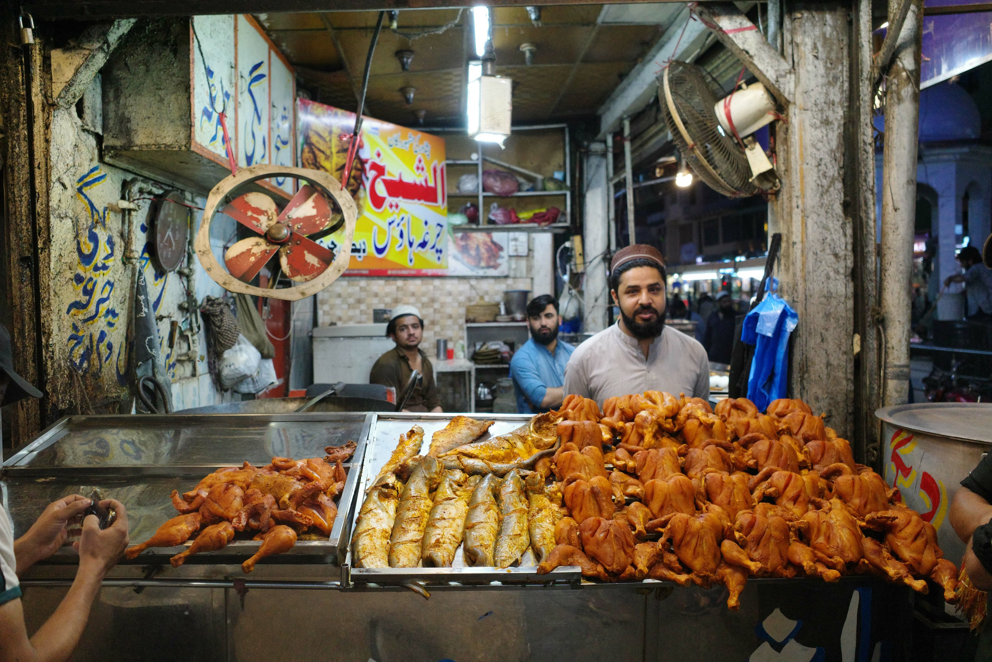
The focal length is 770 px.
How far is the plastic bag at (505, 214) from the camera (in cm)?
506.0
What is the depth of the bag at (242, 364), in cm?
338.0
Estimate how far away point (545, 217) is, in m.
5.000
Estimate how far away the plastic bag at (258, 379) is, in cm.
345.0
